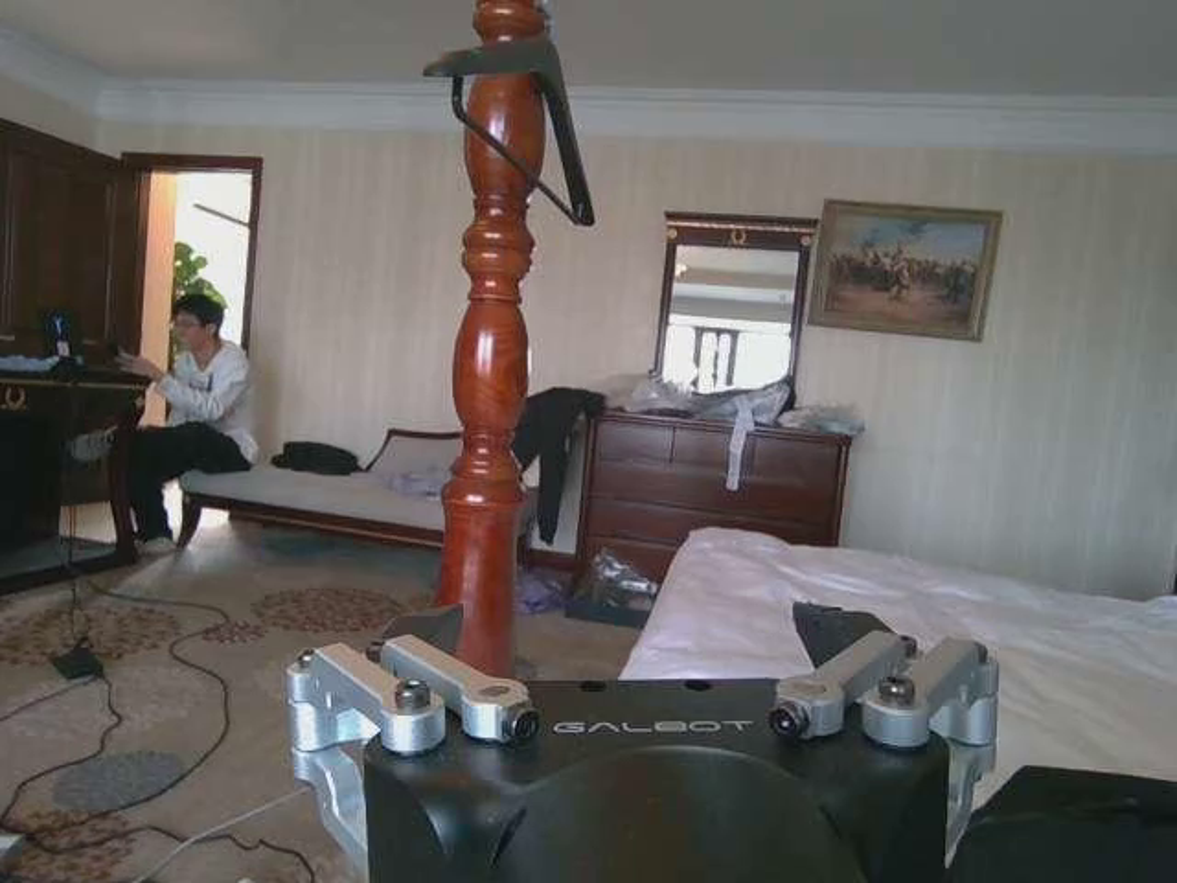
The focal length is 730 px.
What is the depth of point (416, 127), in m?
3.989
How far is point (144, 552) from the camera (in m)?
3.359
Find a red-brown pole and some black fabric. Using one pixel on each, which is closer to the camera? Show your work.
Red-brown pole: pixel (484, 495), depth ~ 74.7 cm
Black fabric: pixel (320, 458), depth ~ 390.9 cm
Depths: 74.7 < 390.9
Closer: red-brown pole
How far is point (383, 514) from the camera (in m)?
3.294
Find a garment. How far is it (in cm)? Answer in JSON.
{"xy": [210, 396], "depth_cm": 347.4}
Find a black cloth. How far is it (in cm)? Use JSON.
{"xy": [166, 451], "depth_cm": 330.4}
